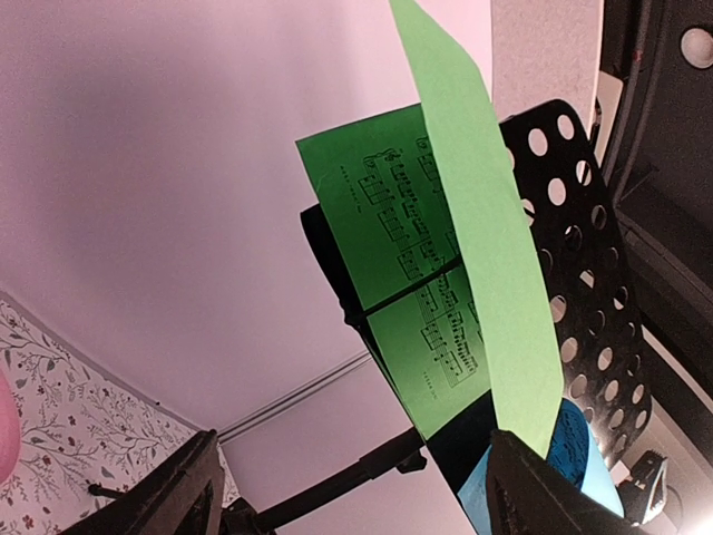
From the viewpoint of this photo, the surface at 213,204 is 56.1 centimeters away.
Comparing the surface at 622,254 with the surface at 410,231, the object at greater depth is the surface at 622,254.
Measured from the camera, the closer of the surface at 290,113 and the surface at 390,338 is the surface at 390,338.
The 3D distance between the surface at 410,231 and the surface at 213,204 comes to 42.2 centimeters.
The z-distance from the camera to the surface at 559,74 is 51.4 centimeters.
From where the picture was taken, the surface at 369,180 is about 22.4 centimeters away.
